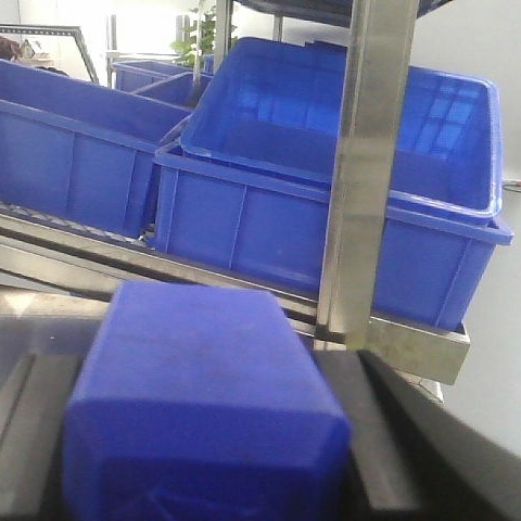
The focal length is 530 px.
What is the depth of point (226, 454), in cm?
7.4
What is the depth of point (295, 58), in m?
0.91
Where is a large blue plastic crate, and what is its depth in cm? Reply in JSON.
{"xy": [204, 417], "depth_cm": 7.5}
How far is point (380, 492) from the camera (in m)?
0.07
